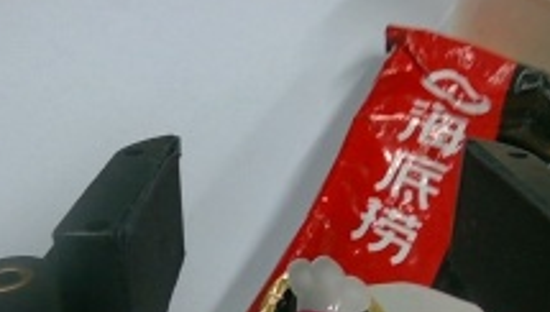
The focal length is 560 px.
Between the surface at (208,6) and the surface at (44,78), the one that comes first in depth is the surface at (44,78).
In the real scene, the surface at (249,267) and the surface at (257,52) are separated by 10.6 centimetres, point to point.
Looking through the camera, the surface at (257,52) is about 24.7 centimetres away.
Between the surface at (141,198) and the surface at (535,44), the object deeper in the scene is the surface at (535,44).
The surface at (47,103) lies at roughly 21.4 centimetres from the camera.
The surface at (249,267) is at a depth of 17.9 centimetres.
